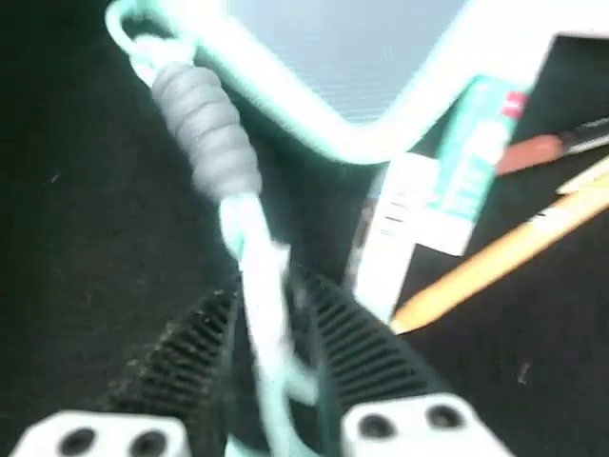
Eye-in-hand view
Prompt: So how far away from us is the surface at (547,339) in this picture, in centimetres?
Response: 18.7 cm

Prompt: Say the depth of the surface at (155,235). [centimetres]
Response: 15.1 cm

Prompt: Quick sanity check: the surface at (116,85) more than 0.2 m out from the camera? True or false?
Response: False

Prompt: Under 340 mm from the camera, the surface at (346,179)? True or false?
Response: True

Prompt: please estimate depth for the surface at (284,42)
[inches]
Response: 5.9 in

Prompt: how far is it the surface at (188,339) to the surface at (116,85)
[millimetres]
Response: 91 mm

